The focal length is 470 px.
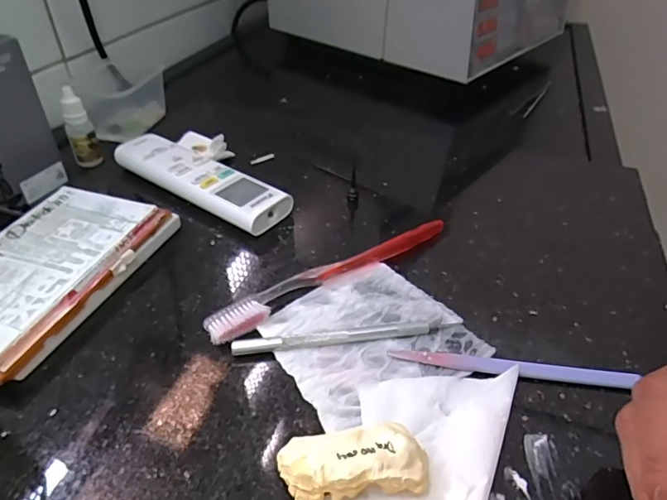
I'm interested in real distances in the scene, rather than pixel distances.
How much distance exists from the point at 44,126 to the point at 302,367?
1.036 feet

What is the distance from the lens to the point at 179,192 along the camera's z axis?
15.40 inches

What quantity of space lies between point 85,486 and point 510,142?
602 mm

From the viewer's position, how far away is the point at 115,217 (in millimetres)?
337

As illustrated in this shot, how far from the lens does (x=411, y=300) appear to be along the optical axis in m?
0.308

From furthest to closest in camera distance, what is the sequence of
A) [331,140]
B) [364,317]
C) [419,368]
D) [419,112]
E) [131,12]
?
[131,12]
[331,140]
[419,112]
[364,317]
[419,368]

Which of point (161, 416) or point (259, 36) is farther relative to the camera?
point (259, 36)

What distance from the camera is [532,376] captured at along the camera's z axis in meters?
0.261

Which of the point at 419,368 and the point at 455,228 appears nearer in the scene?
the point at 419,368

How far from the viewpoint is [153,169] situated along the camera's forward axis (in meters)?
0.401

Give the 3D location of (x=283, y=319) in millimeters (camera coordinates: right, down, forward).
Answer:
(-31, 43, 294)

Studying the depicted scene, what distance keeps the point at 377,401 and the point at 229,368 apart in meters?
0.085

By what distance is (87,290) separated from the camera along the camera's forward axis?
0.291 metres

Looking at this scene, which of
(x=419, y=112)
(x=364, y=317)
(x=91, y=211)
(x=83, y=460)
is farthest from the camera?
(x=419, y=112)

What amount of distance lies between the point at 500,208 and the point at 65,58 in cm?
50.5

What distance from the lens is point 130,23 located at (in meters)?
1.203

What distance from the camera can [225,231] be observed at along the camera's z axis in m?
0.365

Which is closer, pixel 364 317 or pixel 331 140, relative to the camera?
pixel 364 317

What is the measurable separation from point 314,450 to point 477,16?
21.93 inches

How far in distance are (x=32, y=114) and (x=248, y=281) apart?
0.242 metres

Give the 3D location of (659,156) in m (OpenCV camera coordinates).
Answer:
(0.825, -0.237, 1.192)

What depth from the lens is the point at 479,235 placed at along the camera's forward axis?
363 millimetres

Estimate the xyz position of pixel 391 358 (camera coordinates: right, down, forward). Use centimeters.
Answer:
(3.3, 6.2, 26.9)
